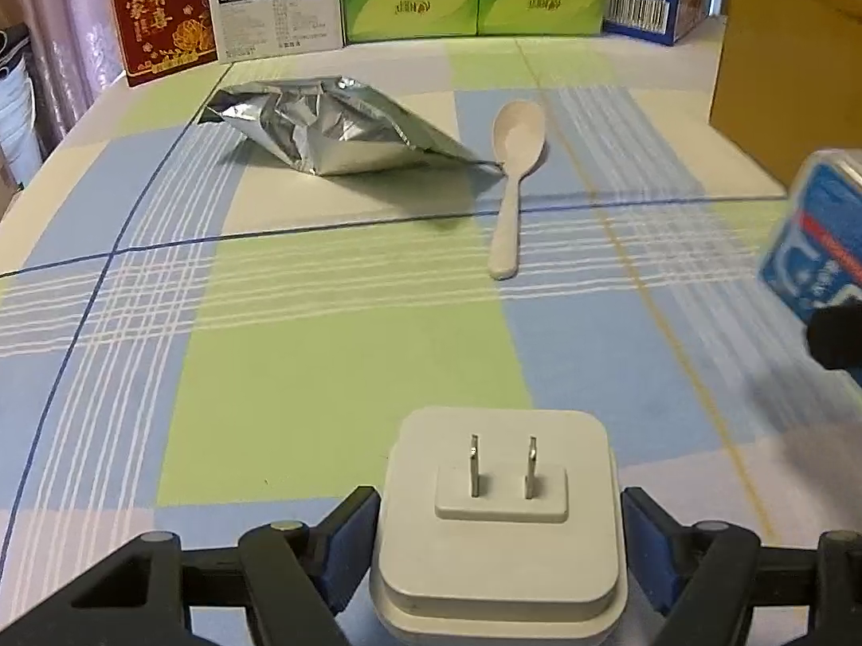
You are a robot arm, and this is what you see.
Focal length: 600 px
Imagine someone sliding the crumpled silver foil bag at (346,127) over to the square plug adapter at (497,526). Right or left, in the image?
Right.
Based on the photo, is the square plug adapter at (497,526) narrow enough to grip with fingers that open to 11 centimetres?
Yes.
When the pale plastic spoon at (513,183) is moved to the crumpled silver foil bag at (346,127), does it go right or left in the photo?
Left.
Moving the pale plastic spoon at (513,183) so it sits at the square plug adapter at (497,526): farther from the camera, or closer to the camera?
Closer.
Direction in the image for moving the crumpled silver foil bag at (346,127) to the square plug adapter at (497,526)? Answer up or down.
Down.
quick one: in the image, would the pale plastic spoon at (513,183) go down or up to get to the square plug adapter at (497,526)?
Down.
